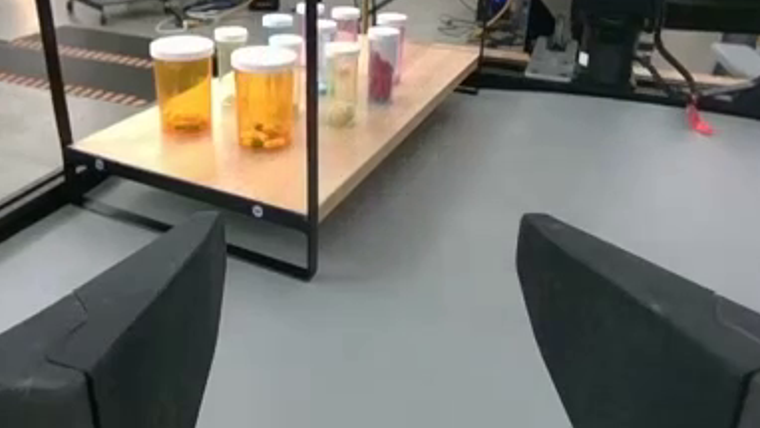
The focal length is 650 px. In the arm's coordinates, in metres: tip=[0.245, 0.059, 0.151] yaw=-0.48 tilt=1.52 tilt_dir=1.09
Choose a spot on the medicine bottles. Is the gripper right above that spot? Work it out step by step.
Medicine bottles: pixel (271, 78)
Going straight down, the gripper lands: below the image
Gap right in the image ≈ -0.042 m
Gap up in the image ≈ 0.327 m
Image right, in the arm's axes = (cos(yaw), sin(yaw)) = (cos(-0.48), sin(-0.48)) = (0.887, -0.462)
Image up, in the arm's axes = (-sin(yaw), cos(yaw)) = (0.462, 0.887)
Move = gap right · image right + gap up · image up = -0.042 · (0.887, -0.462) + 0.327 · (0.462, 0.887) = (0.114, 0.309) m
Goal = tip + move = (0.245, 0.059) + (0.114, 0.309) = (0.359, 0.368) m
Length of the move = √(0.114² + 0.309²) = 0.329 m
Lined up (within 0.02 m)? 0.329 ≥ 0.02, so no
